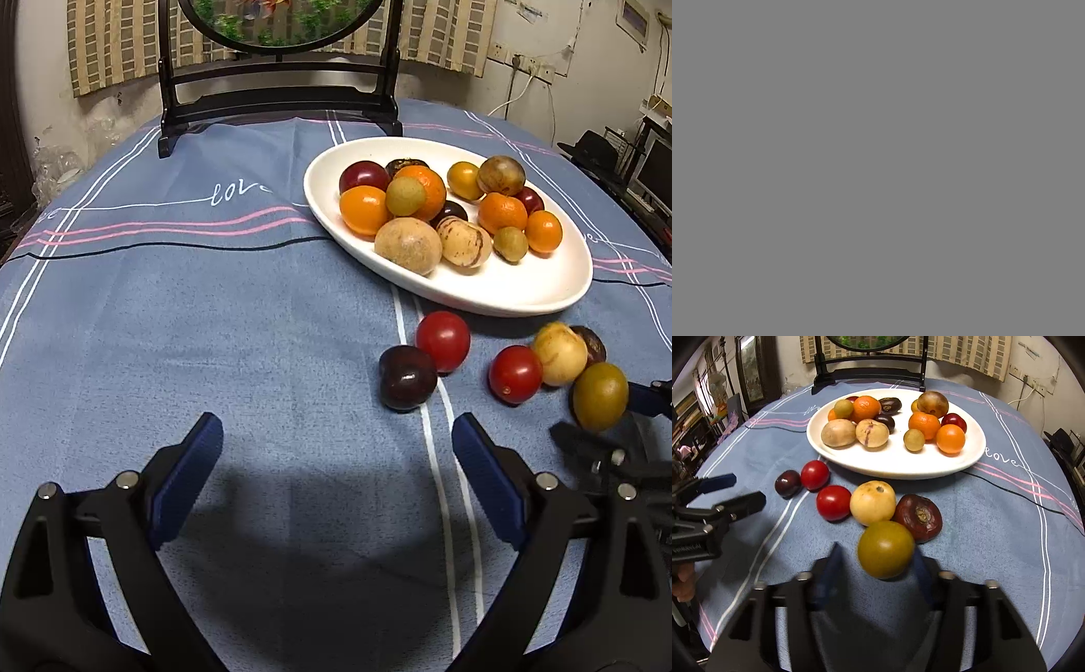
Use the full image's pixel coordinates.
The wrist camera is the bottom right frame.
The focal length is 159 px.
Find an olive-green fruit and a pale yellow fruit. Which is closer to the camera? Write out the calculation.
Olive-green fruit: pixel (886, 550), depth: about 9.1 cm
Pale yellow fruit: pixel (872, 502), depth: about 11.5 cm
Comparison: 9.1 < 11.5
Closer: olive-green fruit
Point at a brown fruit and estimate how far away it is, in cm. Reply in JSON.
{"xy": [920, 518], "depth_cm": 12.1}
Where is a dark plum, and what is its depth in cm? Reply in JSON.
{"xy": [788, 482], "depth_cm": 14.5}
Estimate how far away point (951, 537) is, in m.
0.13
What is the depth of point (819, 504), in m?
0.13
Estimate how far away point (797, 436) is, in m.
0.23
